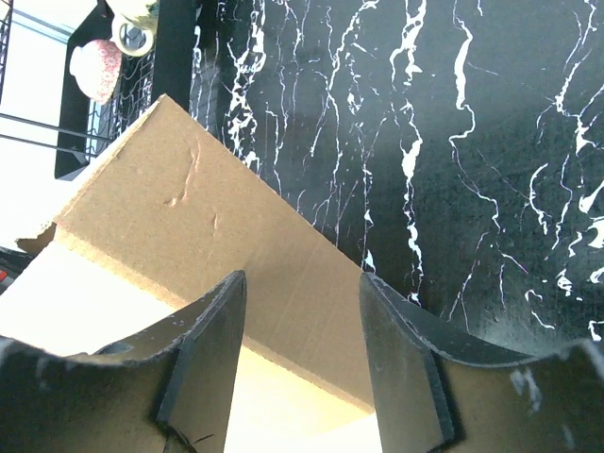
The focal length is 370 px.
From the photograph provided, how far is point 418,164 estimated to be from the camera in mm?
264

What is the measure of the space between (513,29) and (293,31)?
21.7 centimetres

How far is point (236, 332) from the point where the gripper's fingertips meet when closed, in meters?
0.04

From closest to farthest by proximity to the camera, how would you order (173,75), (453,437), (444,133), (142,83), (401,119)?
(453,437) → (444,133) → (401,119) → (173,75) → (142,83)

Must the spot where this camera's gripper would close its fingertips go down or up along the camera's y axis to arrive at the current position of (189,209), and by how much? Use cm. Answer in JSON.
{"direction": "up", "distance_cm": 2.8}

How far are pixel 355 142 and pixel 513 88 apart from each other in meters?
0.12

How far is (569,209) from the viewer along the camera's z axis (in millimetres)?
200

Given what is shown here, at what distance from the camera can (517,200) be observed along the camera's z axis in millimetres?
218

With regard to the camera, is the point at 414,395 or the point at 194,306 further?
the point at 194,306

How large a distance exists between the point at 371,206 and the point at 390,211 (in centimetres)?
1.8

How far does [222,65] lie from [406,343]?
1.520ft

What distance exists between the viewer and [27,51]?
704 mm

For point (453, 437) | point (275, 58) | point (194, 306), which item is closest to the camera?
point (453, 437)

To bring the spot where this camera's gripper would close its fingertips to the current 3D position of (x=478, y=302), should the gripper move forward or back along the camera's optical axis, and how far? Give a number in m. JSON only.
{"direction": "forward", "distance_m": 0.078}

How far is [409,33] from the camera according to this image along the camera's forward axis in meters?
0.28

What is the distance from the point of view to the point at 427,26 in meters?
0.27

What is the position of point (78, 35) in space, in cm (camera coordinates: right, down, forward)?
(-43.3, -37.2, 69.6)

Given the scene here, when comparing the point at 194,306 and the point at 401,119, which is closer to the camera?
the point at 194,306

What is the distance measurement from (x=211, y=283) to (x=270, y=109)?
11.16 inches

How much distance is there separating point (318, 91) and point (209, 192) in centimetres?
22.0

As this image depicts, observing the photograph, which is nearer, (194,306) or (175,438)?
(175,438)

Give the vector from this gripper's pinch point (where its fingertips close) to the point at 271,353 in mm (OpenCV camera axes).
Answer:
(-13, 33, 9)

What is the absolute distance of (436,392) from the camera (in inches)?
2.49

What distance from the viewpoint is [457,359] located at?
0.06m

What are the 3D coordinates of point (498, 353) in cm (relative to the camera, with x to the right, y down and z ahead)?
(3.6, 2.3, 6.9)

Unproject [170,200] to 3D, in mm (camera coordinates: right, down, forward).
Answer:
(-53, -12, 144)

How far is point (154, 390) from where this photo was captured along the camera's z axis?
0.06 m
